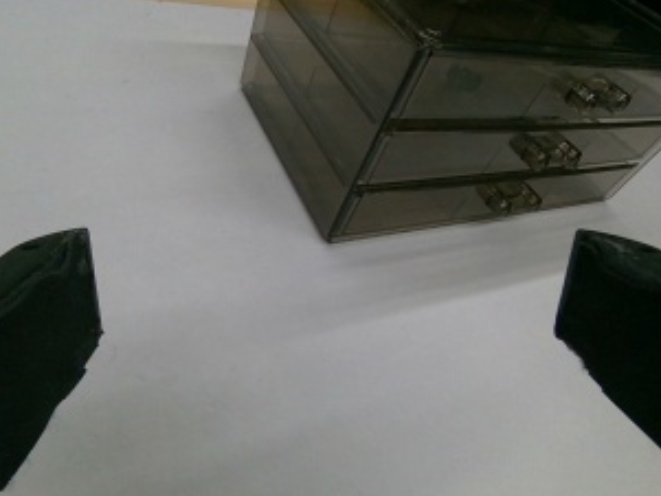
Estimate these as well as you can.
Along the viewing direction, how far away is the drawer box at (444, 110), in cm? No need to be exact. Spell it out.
Nineteen centimetres.
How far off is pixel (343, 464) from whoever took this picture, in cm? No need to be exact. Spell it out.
Seventeen centimetres.
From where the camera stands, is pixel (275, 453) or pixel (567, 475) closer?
Pixel (275, 453).
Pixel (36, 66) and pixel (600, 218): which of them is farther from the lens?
Pixel (600, 218).
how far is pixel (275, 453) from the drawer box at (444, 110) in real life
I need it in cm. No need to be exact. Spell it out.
Fourteen centimetres.
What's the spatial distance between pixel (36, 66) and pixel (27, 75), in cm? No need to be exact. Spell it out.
One centimetre.
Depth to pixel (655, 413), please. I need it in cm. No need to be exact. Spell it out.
Eight centimetres.
